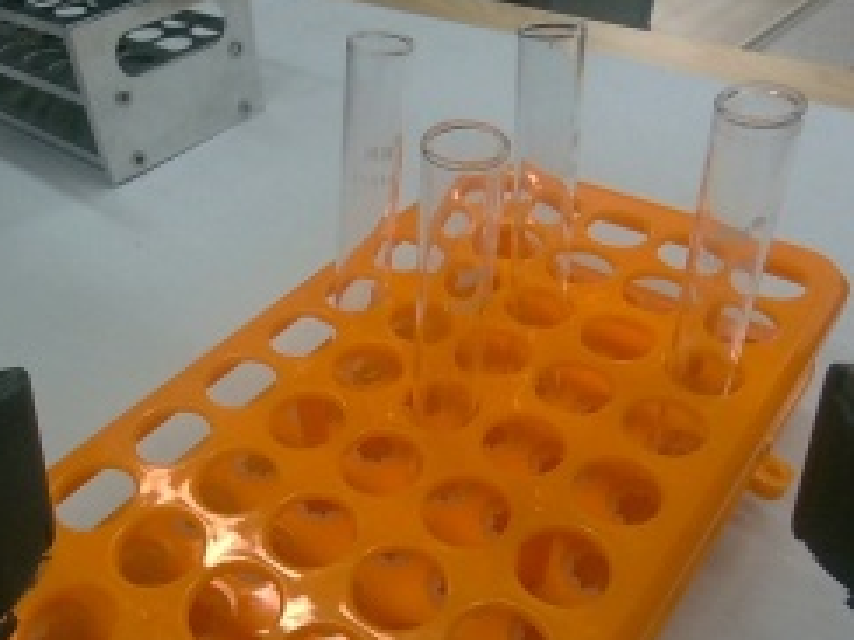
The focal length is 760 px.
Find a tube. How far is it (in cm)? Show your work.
Position in the image: (757, 110)
Edges: (693, 228), (768, 246)
Apparent span = √((768 − 693)² + (246 − 228)²) = 77 px
Actual span ≈ 1.4 cm
Distance = focal length × actual span ÷ apparent span = 760 × 1.4 ÷ 77 = 13.8 cm
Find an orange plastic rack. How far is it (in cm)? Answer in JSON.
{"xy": [344, 617], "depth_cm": 14.1}
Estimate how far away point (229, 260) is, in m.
0.315
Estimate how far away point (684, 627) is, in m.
0.187
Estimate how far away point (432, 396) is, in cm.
17.8
